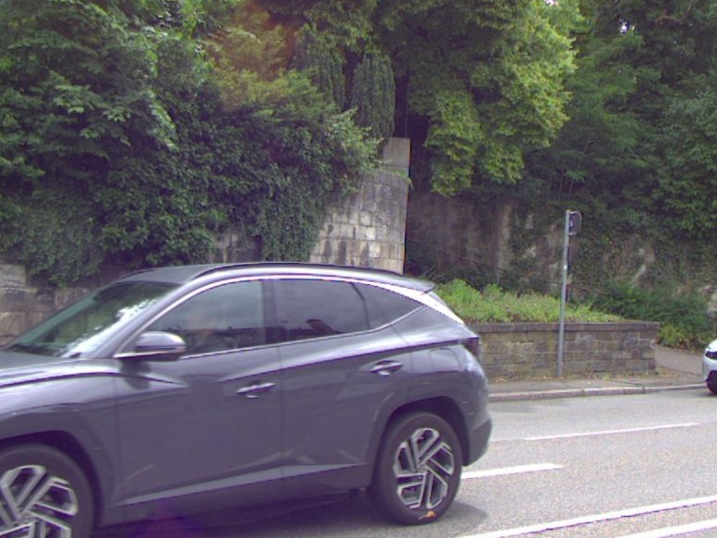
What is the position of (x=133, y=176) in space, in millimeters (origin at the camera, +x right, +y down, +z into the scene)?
(-2933, -1149, 11562)

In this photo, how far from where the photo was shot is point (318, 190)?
13942 mm

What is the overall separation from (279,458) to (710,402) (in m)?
10.8

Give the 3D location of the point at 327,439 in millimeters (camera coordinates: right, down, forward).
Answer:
(-204, 1009, 5591)

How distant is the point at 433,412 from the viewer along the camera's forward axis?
19.9ft

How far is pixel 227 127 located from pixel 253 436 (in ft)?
26.3

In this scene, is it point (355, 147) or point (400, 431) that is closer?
point (400, 431)

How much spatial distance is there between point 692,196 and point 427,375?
2069cm

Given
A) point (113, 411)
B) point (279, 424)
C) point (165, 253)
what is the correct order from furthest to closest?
point (165, 253)
point (279, 424)
point (113, 411)

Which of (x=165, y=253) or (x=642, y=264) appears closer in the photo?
(x=165, y=253)

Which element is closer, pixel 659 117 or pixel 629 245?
pixel 629 245

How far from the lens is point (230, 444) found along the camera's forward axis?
200 inches

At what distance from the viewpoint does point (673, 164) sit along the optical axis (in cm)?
2509

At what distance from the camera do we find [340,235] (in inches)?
572

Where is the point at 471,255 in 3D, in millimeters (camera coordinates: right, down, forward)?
(3178, -382, 26980)

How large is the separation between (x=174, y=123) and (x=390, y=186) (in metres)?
4.82

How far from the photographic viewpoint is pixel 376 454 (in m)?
5.87

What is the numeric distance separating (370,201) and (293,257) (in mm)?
2111

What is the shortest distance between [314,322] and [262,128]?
7.16 metres

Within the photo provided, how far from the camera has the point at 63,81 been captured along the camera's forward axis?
37.5 ft

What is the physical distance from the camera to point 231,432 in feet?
16.8

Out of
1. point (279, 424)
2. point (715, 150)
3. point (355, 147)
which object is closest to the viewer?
point (279, 424)

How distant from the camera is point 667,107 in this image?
979 inches
